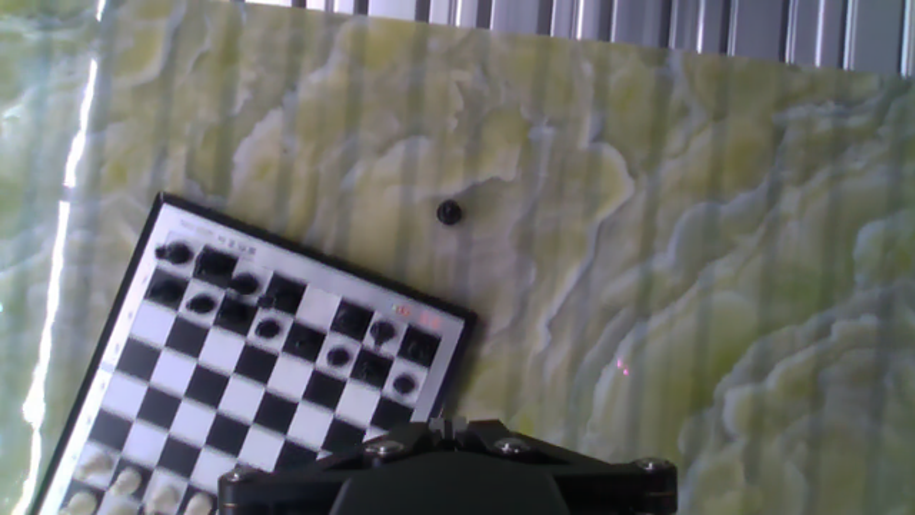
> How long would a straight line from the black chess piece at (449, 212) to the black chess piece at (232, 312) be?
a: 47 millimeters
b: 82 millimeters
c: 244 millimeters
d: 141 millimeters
d
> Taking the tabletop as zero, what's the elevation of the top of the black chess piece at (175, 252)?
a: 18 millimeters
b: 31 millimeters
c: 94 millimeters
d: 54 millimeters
b
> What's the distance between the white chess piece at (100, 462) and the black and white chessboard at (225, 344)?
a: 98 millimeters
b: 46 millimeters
a
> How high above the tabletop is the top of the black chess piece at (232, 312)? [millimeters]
17 millimeters
